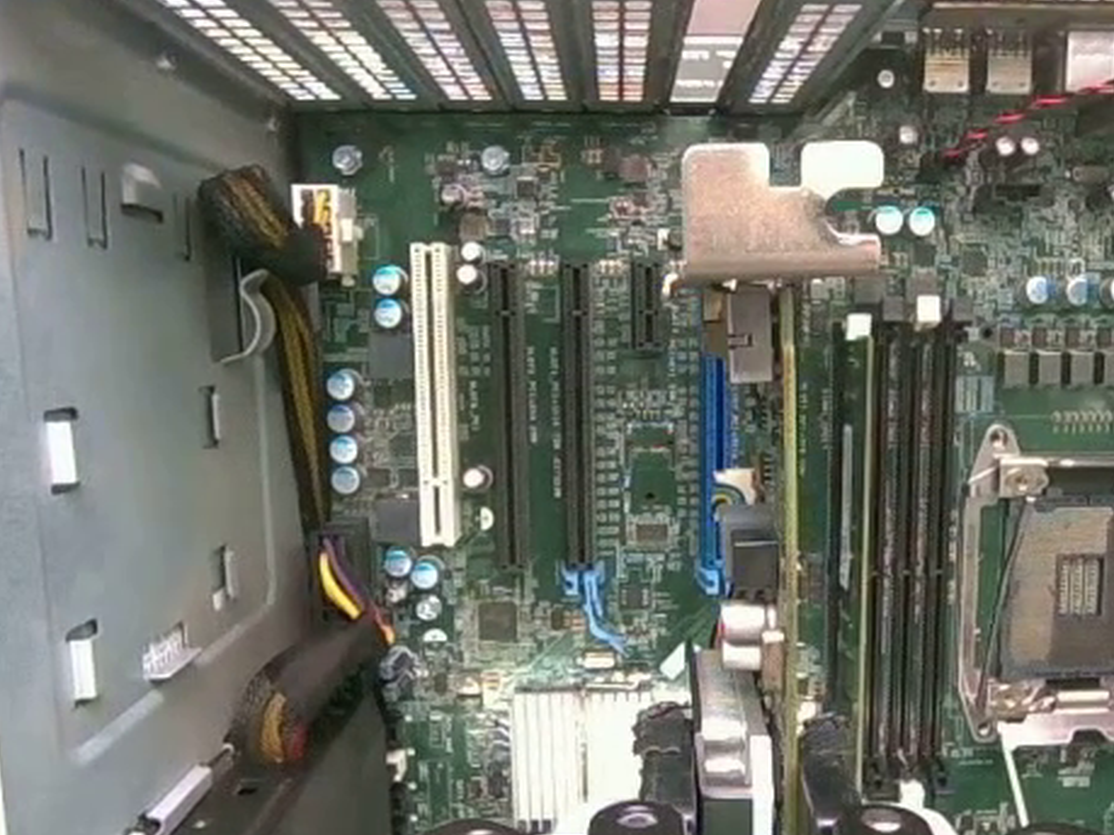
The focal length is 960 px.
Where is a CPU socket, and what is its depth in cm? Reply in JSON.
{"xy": [1078, 557], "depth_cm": 30.0}
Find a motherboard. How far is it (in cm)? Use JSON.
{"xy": [1056, 617], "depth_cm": 30.2}
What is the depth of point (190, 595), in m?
0.211
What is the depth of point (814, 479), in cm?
29.1
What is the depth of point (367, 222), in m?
0.274
